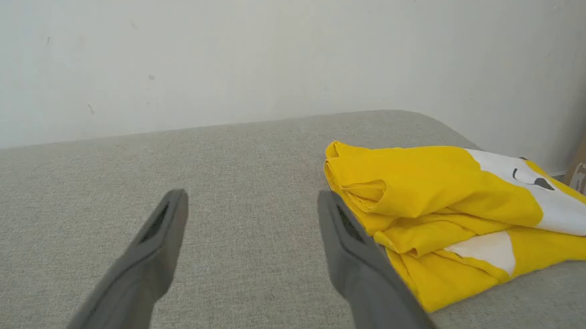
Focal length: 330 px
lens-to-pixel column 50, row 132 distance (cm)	57
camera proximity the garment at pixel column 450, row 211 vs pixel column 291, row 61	garment at pixel column 450, row 211
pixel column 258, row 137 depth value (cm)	42
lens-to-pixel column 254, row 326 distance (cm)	21
